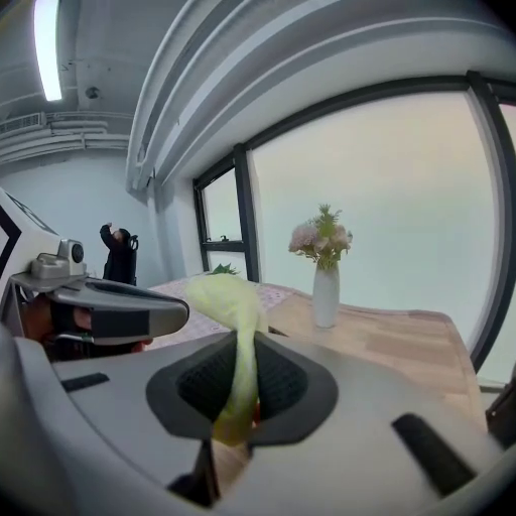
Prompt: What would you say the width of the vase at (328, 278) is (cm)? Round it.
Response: Approximately 7 cm

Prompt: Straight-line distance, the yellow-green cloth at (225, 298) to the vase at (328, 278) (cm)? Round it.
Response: Approximately 33 cm

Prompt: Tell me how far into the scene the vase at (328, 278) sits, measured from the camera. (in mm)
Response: Approximately 355 mm

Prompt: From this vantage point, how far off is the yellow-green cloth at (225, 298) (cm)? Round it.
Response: Approximately 12 cm

